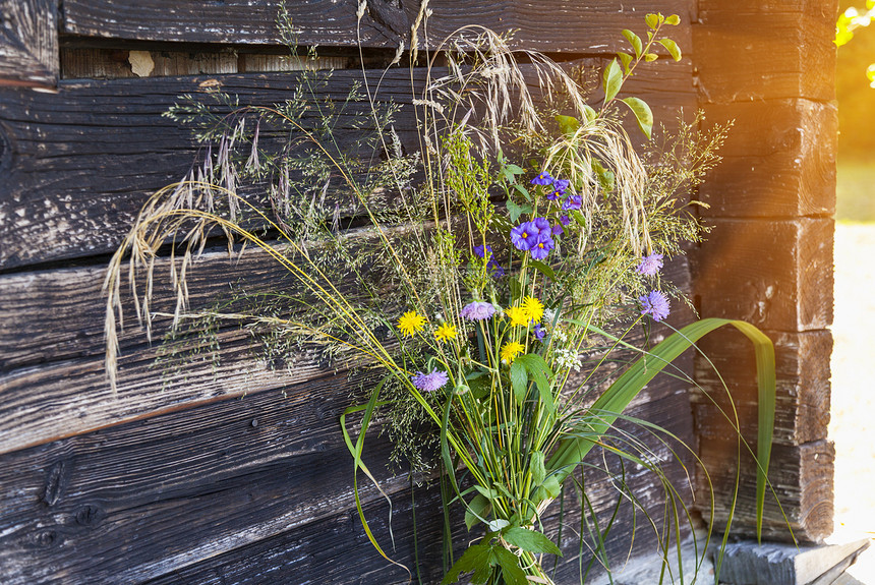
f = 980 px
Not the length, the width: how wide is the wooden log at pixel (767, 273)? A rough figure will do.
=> Around 198mm, I'd say.
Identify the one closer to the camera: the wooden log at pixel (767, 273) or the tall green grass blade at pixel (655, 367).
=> Should be the tall green grass blade.
